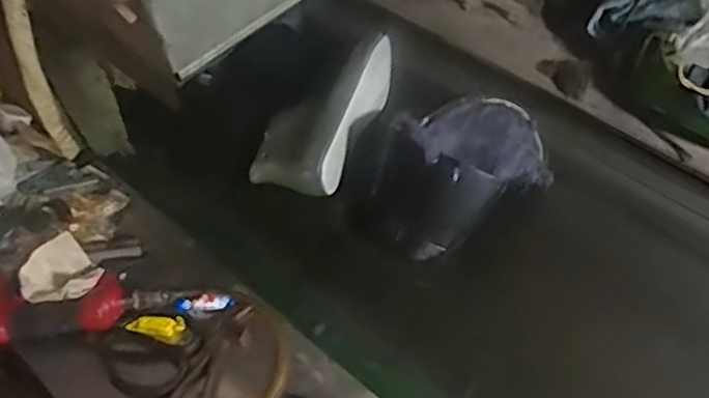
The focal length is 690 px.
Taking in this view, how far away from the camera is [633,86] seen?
92.3 cm

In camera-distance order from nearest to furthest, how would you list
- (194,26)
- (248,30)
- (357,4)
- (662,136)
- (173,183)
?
(194,26)
(248,30)
(662,136)
(173,183)
(357,4)

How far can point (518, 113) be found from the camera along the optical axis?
96.7cm

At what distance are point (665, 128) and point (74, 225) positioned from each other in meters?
0.785

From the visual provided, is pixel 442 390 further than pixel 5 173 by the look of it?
No

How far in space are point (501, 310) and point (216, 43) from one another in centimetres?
46.0

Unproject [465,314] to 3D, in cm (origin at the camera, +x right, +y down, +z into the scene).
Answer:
(12.4, 12.8, 76.2)

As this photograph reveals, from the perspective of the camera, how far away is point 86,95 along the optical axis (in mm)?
1003

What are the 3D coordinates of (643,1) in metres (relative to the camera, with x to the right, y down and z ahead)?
(0.378, -0.258, 0.897)

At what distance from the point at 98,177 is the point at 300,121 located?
12.42 inches

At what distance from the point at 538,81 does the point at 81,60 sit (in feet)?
2.141

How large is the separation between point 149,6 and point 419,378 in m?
0.502

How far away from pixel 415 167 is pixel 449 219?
0.254ft

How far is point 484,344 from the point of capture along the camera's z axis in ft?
2.442

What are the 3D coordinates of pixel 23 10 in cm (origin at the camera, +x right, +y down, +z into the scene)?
(-23.6, -13.4, 48.8)

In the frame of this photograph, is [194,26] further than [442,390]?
No

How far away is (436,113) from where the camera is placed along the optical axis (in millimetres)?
1004

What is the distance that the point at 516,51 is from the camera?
105.1 centimetres

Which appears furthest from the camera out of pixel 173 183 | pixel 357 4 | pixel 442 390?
pixel 357 4

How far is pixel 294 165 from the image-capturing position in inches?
36.54

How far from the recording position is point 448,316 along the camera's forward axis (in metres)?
0.766

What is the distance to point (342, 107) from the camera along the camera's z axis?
0.913 metres

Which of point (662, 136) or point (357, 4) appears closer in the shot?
point (662, 136)
